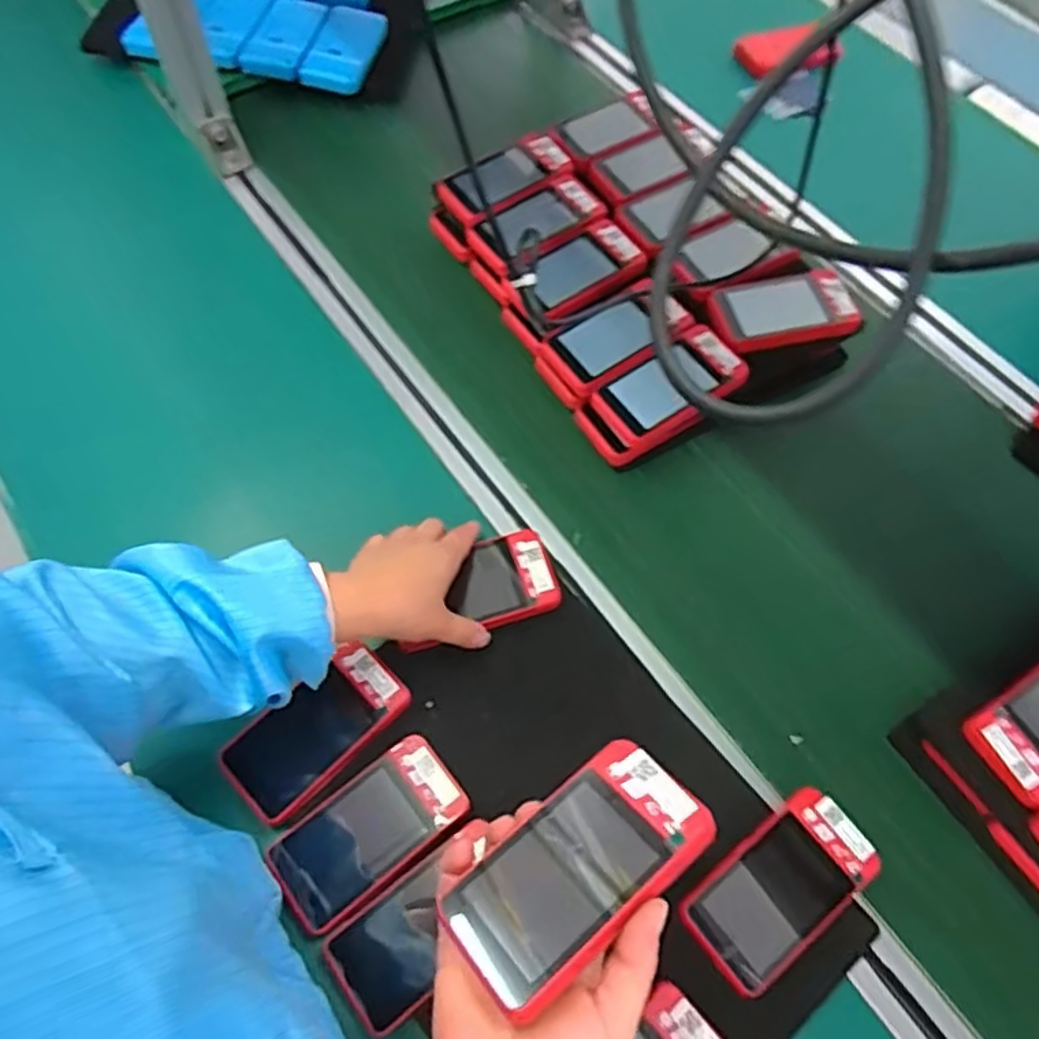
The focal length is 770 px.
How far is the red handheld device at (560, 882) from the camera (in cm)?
34.7
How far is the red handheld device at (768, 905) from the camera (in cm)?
48.3
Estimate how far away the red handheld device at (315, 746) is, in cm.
52.6
